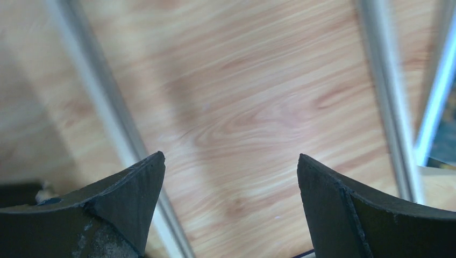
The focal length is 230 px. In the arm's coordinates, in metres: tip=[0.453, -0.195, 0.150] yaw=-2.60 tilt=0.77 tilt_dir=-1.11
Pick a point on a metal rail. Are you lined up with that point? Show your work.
Metal rail: at (101, 88)
Spot straight below the gripper: (222, 131)
Gap right in the picture ≈ -0.137 m
Gap up in the picture ≈ 0.048 m
Picture right, in the arm's axes = (cos(yaw), sin(yaw)) = (cos(-2.60), sin(-2.60)) = (-0.857, -0.516)
Picture up, in the arm's axes = (-sin(yaw), cos(yaw)) = (0.516, -0.857)
Move = gap right × picture right + gap up × picture up = -0.137 × (-0.857, -0.516) + 0.048 × (0.516, -0.857) = (0.142, 0.030) m
New position = tip + move = (0.453, -0.195) + (0.142, 0.030) = (0.595, -0.165) m
Distance to move = √(0.142² + 0.030²) = 0.145 m
Lined up (within 0.02 m)? 0.145 ≥ 0.02, so no
